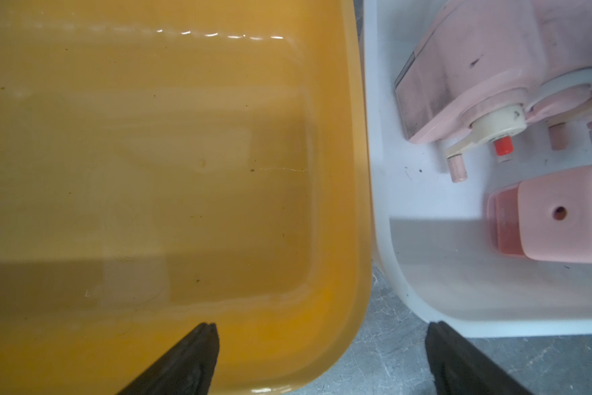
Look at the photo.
Is the yellow tub seen at x=175, y=157 rightward of where the gripper currently is? Yes or no?
Answer:
No.
The gripper must shift which way to line up with the white storage box seen at x=402, y=279, left or right?
Answer:
Right, as far as I can tell.
Please tell me how far I should go up or down in the gripper's own frame to center on the white storage box seen at x=402, y=279. (Unit: millimeters) No need to be exact.
Answer:
Just 5 millimeters up.
Measured only along the gripper's pointing direction, how far away from the fingertips is the yellow tub seen at x=175, y=157? (Unit: millimeters) No need to be exact.
Answer:
About 112 millimeters along the axis.
